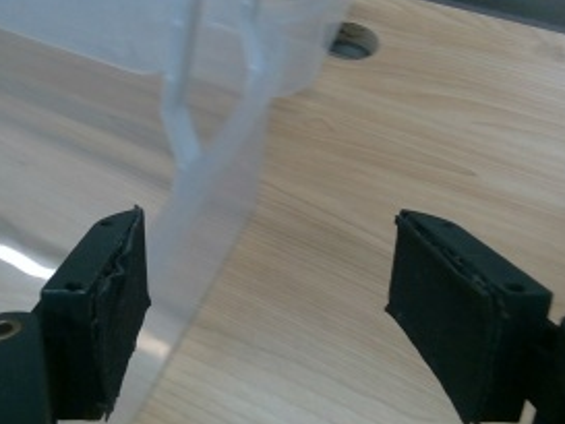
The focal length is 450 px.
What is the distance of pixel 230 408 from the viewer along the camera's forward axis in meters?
0.198

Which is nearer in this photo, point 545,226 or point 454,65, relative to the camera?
point 545,226

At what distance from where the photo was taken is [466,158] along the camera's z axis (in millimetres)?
297

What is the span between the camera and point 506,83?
343mm

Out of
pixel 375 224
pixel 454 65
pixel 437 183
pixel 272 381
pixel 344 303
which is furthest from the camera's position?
pixel 454 65

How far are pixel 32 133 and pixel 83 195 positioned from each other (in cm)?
6.7

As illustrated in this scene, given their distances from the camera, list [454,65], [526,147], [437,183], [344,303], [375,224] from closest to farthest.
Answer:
[344,303] → [375,224] → [437,183] → [526,147] → [454,65]

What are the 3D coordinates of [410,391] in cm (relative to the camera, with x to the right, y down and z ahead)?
(5.7, 8.2, 21.1)

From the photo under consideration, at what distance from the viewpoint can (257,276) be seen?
9.28 inches

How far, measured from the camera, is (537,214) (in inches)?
10.88

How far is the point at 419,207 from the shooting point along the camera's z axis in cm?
27.1

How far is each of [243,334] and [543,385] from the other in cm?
15.9

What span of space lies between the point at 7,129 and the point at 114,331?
26.4 cm

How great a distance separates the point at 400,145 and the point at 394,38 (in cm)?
11.7

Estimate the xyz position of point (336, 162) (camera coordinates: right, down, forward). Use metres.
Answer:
(0.032, -0.031, 0.286)

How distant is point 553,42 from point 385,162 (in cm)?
19.9

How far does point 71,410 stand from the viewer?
0.070 m

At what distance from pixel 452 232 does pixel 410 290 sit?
0.048ft

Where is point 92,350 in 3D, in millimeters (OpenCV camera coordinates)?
(-30, 22, 67)

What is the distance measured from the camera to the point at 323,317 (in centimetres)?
22.7

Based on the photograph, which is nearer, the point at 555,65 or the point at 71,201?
the point at 71,201

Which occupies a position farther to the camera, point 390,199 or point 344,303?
point 390,199

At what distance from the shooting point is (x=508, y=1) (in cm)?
148.8
